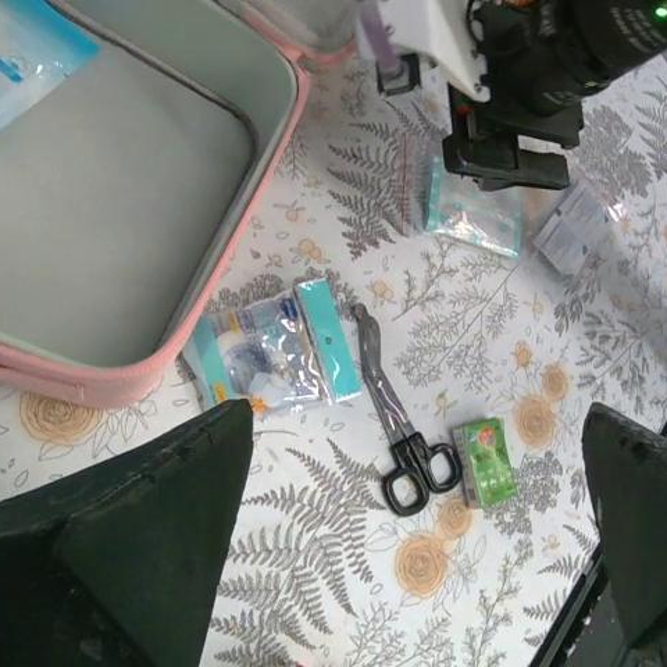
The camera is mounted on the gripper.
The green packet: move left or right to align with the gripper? Left
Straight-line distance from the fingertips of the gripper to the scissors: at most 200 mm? No
